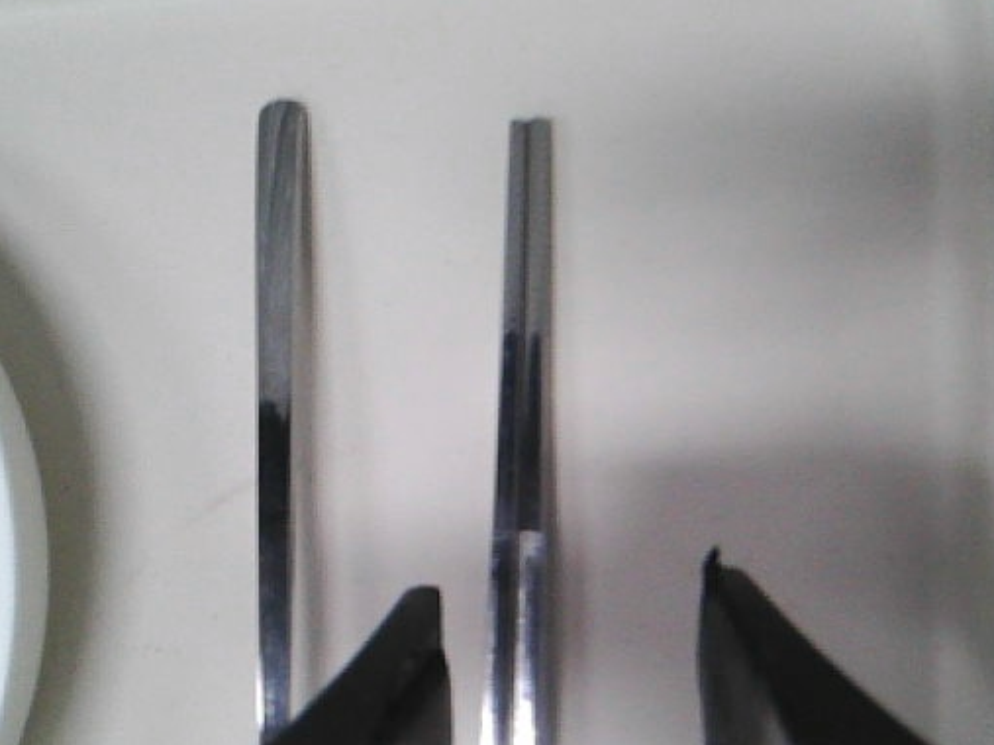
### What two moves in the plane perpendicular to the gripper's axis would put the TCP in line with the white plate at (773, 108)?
0.035 m to the right, 0.056 m up

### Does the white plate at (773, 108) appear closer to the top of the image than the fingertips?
yes

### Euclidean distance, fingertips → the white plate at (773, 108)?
about 0.106 m

